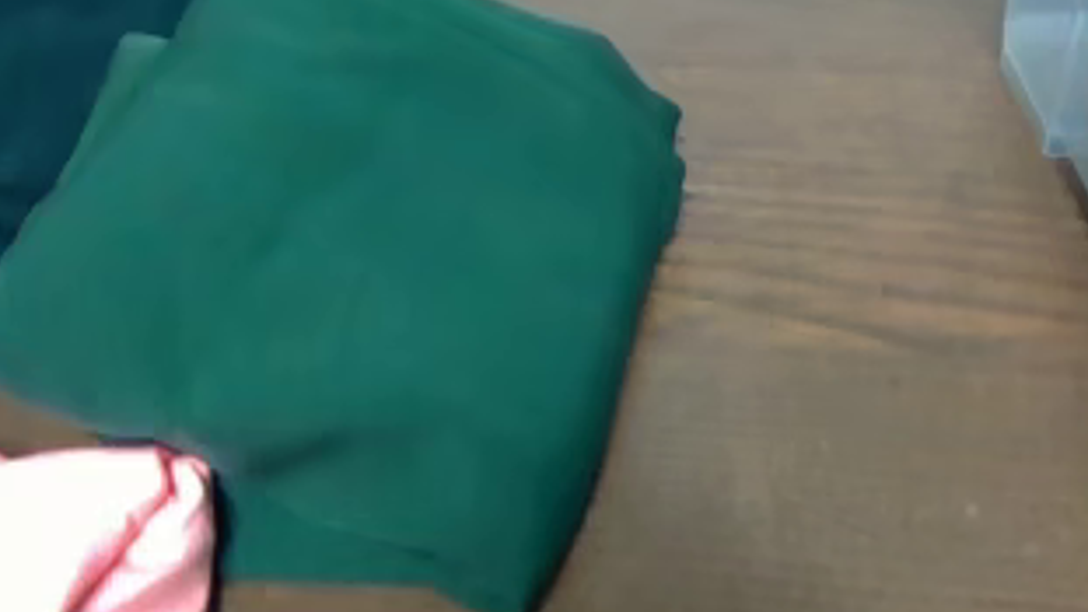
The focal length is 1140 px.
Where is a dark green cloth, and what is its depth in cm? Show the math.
Position in the image: (320, 285)
Endpoints: (68, 174), (620, 384)
Apparent size = sqrt((620 - 68)^2 + (384 - 174)^2) = 591 px
Actual size: about 12.6 cm
Depth = focal length * actual size / apparent size = 1140 * 12.6 / 591 = 24.3 cm
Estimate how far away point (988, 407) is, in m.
0.297
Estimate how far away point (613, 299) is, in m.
0.279
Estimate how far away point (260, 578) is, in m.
0.261
